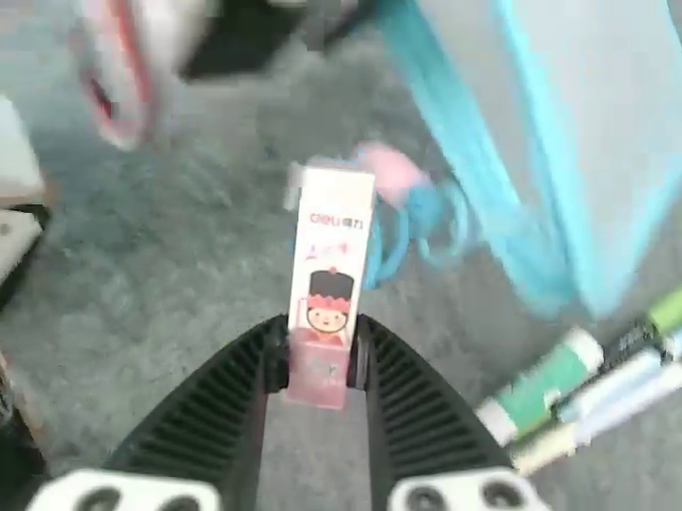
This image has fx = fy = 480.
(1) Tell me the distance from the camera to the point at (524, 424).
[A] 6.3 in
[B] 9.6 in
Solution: B
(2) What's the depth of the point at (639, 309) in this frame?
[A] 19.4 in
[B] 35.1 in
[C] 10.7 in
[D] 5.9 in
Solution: C
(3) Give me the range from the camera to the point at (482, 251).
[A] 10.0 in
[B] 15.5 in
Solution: A
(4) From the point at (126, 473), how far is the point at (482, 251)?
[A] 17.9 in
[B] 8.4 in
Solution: B
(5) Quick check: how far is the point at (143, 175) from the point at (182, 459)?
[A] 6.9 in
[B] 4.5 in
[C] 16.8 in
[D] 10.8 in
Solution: A
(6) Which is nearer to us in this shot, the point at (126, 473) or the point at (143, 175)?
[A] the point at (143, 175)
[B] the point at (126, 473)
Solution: B
